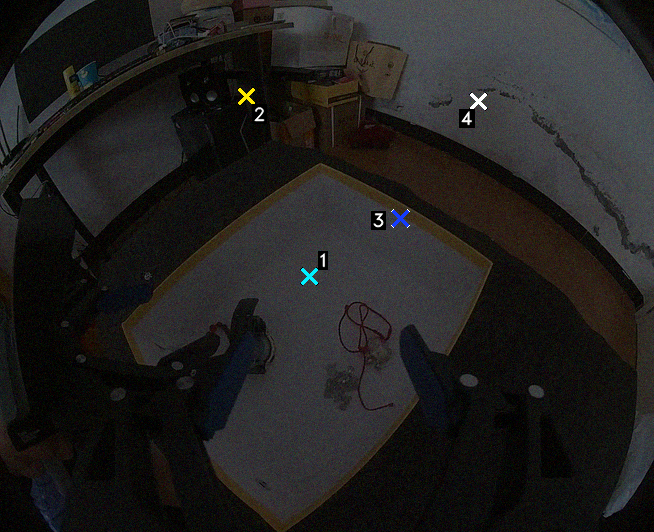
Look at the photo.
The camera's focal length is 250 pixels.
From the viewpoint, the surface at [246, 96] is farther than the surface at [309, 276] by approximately 53.6 centimetres.
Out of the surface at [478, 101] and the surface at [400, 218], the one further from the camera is the surface at [478, 101].
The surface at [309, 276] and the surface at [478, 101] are 136.8 centimetres apart.
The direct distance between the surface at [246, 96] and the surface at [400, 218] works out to 101.7 centimetres.
